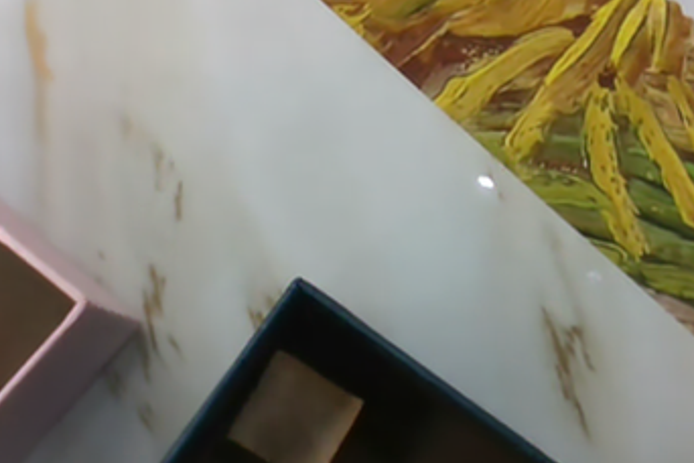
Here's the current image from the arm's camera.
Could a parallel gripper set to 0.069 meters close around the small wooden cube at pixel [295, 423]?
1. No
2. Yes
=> 2.
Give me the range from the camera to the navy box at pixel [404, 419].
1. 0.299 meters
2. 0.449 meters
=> 1.
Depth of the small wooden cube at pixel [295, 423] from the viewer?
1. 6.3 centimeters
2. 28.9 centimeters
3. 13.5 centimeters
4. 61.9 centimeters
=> 2.
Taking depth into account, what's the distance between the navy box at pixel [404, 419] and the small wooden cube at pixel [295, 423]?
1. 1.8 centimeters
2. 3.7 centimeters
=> 2.
